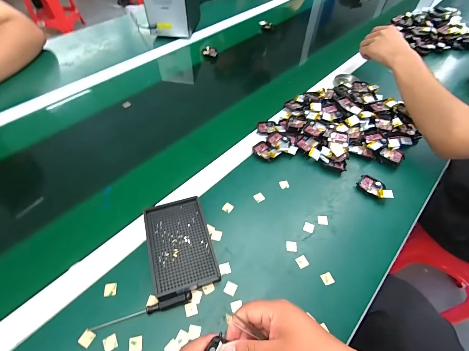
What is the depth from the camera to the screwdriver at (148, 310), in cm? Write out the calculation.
Edge pixels: (92, 331), (192, 294)
Real size across the line of sight ≈ 13.8 cm
Size in the image = sqrt((192 - 92)^2 + (331 - 294)^2) = 107 px
Focal length ≈ 250 px
Distance from the camera = focal length * real size / size in the image = 250 * 13.8 / 107 = 32.2 cm
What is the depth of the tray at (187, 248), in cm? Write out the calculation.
Edge pixels: (165, 203), (190, 290)
Real size across the line of sight ≈ 13.8 cm
Size in the image = sqrt((190 - 165)^2 + (290 - 203)^2) = 91 px
Distance from the camera = focal length * real size / size in the image = 250 * 13.8 / 91 = 37.9 cm
